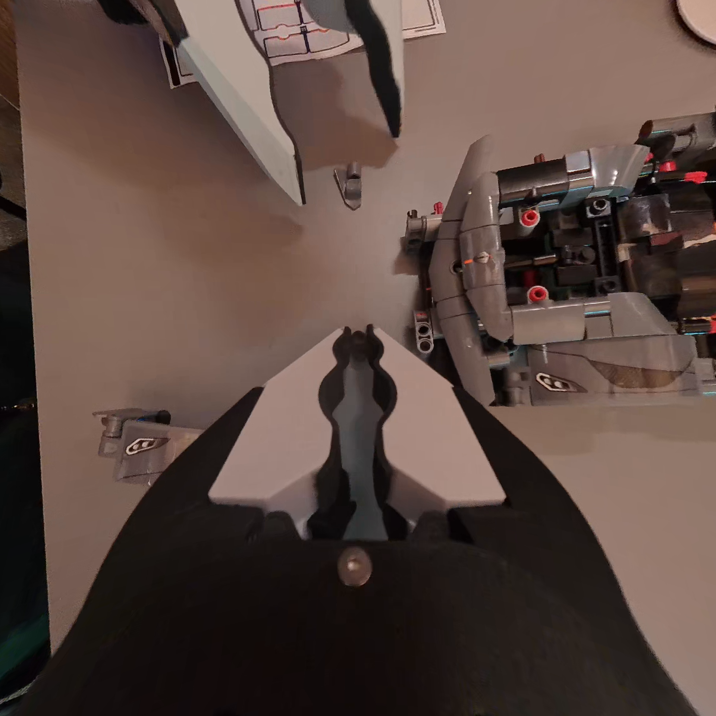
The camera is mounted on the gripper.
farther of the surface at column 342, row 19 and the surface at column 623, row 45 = surface at column 623, row 45
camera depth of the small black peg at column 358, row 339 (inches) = 6
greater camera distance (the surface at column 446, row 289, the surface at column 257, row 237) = surface at column 257, row 237
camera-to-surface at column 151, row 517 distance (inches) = 2
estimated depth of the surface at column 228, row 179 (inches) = 7
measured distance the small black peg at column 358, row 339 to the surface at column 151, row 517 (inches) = 4
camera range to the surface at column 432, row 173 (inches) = 6
